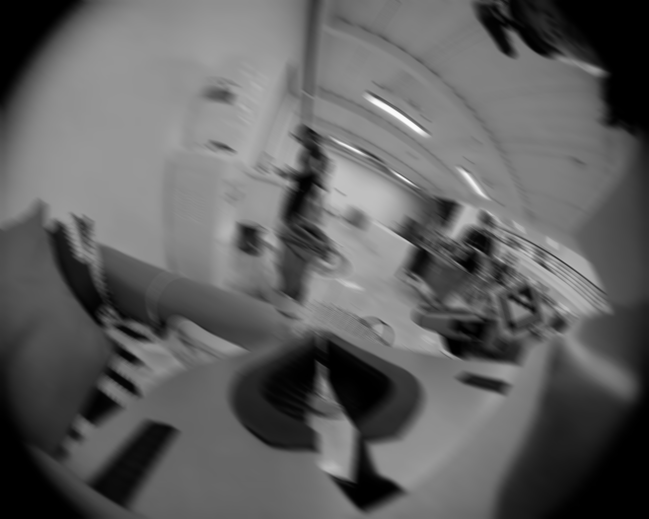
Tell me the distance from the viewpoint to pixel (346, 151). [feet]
16.2 ft
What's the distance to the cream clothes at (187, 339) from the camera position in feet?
0.9 ft
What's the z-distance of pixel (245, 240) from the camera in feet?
5.3 ft
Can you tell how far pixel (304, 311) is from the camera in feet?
1.9 ft
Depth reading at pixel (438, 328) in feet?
0.6 ft
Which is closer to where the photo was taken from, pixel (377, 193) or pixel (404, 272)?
Pixel (404, 272)
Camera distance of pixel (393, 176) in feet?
16.3 ft
